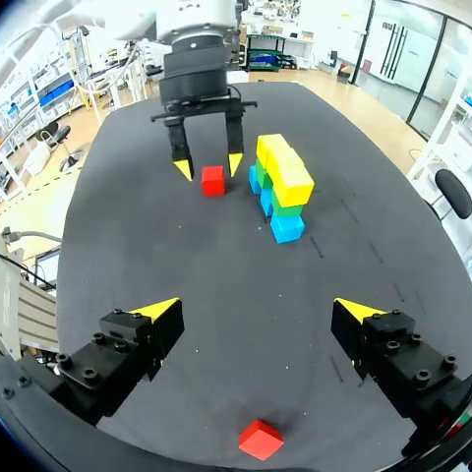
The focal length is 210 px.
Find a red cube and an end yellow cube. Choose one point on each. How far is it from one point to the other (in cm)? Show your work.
Red cube: pixel (213, 186), depth ≈ 27.6 cm
End yellow cube: pixel (281, 157), depth ≈ 21.3 cm
Difference across the image ≈ 9.0 cm
Depth difference = 27.6 - 21.3 = 6.3 cm
Total distance = √(difference across the image² + depth difference²) = √(9.0² + 6.3²) = 11.0 cm
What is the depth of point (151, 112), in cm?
43.0
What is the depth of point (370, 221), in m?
0.29
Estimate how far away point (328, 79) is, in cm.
274.3
